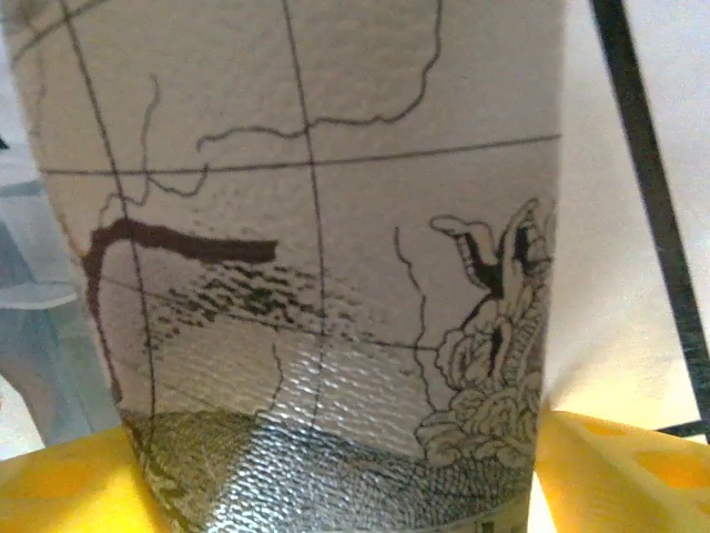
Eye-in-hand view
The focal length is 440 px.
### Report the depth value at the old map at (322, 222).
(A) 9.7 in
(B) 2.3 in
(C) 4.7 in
(B) 2.3 in

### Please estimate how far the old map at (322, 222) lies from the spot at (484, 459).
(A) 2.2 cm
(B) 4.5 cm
(B) 4.5 cm

